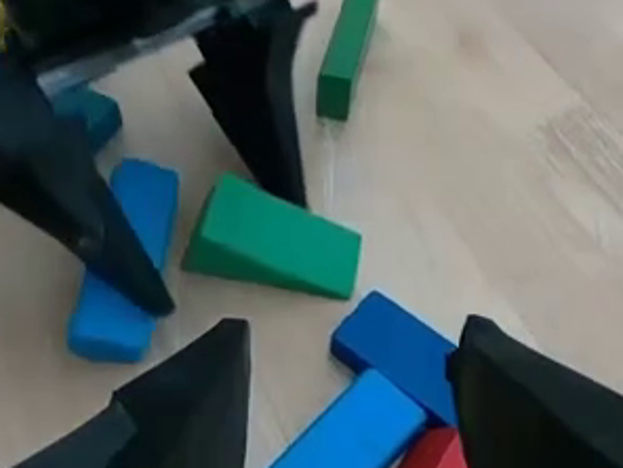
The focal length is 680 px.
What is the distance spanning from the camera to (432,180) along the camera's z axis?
283 millimetres

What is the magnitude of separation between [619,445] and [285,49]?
0.675 ft

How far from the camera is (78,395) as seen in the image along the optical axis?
22.6 centimetres

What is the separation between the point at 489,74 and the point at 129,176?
0.567 ft

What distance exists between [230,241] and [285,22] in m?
0.081

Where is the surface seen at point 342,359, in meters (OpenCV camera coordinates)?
(0.010, 0.042, 0.232)

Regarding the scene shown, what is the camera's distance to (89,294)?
0.231m

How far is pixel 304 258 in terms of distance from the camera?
24.7 cm

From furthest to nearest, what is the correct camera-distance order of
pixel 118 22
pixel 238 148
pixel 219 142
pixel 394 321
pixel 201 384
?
1. pixel 219 142
2. pixel 238 148
3. pixel 394 321
4. pixel 118 22
5. pixel 201 384

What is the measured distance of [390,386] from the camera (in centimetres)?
21.6

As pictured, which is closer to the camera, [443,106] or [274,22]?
[274,22]

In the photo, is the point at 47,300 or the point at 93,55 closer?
the point at 93,55

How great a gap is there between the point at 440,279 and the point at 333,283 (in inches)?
1.63

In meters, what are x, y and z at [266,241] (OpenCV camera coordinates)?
(-0.016, 0.003, 0.245)

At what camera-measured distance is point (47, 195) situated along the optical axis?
19.9 cm

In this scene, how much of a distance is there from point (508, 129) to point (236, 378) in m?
0.243

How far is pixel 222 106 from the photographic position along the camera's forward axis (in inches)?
10.59

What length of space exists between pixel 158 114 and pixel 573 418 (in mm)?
257

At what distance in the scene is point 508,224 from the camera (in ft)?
0.891

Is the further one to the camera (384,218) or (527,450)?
(384,218)

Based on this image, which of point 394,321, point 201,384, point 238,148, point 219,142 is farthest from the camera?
point 219,142

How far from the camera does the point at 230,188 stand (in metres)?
0.248

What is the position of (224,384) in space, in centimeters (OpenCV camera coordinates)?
(-1.0, 1.8, 8.1)
